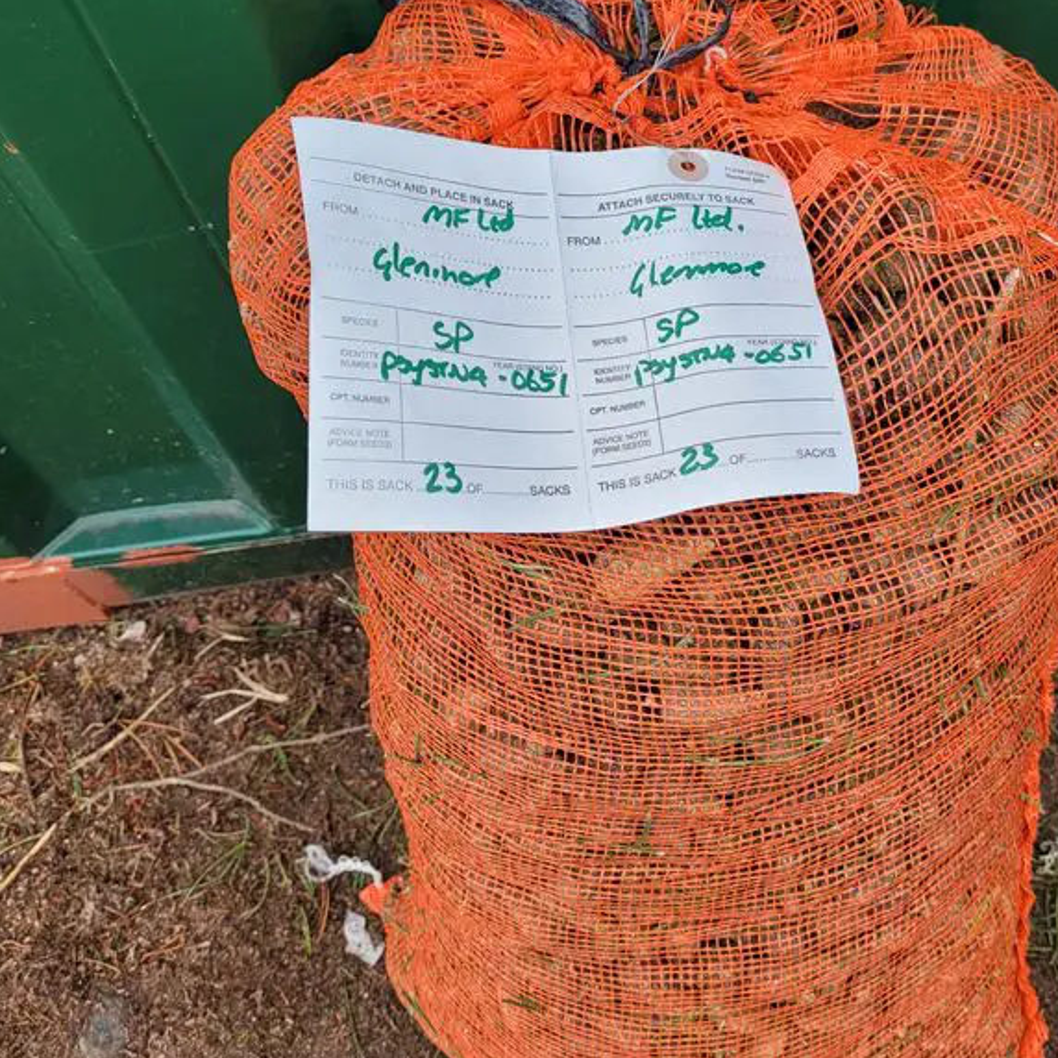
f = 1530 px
The estimate for the length of the white paper label is 201 millimeters.
The white paper label is at a depth of 589 millimeters.
